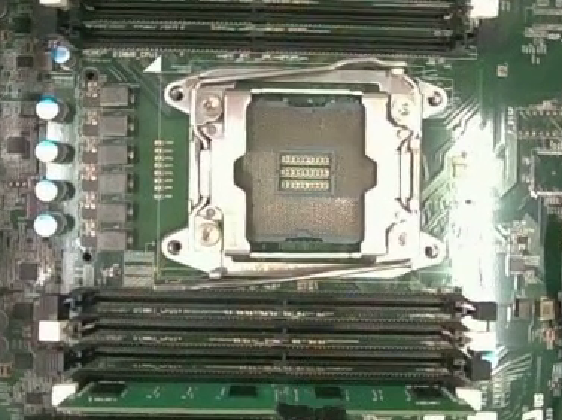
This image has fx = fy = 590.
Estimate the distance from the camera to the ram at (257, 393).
Looks like 201 millimetres.
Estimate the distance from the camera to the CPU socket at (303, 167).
Looks like 213 millimetres.
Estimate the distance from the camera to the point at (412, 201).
Looks like 212 millimetres.
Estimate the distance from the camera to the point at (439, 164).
Looks like 215 millimetres.
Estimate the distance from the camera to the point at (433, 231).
Looks like 215 millimetres.
